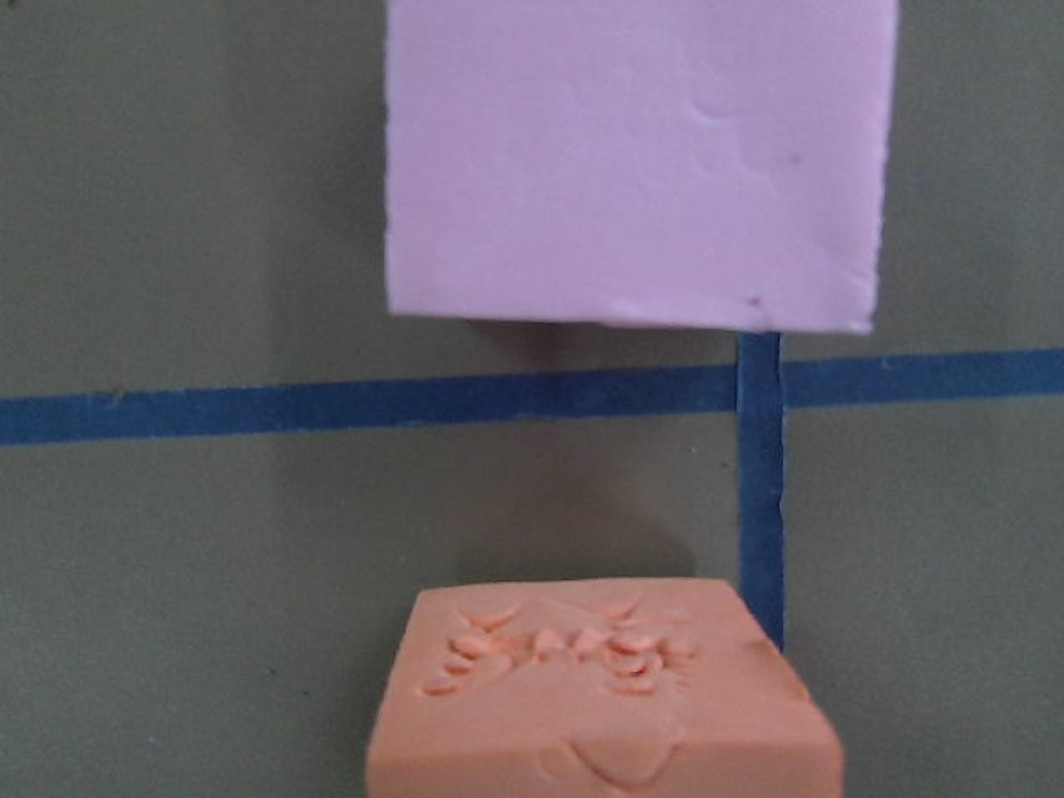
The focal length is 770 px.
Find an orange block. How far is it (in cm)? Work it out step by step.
Position in the image: (600, 689)
Edges: (388, 688), (803, 688)
Size in the image = 803 - 388 = 415 px
True size ≈ 6.0 cm
Depth = focal length × true size / size in the image = 770 × 6.0 / 415 = 11.1 cm
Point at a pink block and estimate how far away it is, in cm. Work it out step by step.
Position in the image: (615, 162)
Edges: (389, 166), (883, 166)
Size in the image = 883 - 389 = 494 px
True size ≈ 6.1 cm
Depth = focal length × true size / size in the image = 770 × 6.1 / 494 = 9.5 cm
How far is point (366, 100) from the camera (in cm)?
15.0
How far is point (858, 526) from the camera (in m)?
0.163
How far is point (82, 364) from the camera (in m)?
0.156
